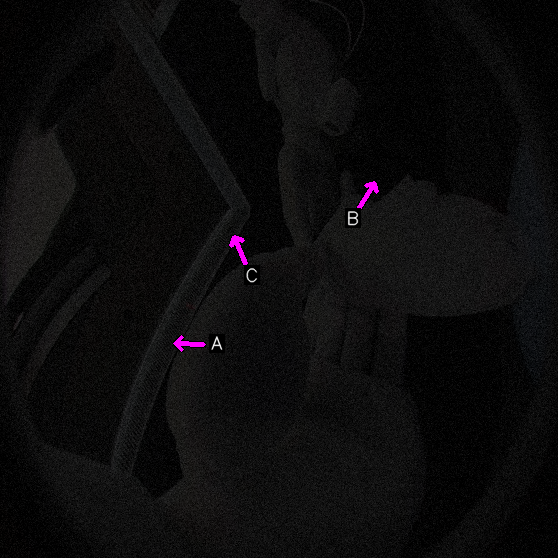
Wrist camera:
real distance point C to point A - 98.3 centimetres.
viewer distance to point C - 154.7 centimetres.
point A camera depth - 116.5 centimetres.
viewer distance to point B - 86.3 centimetres.
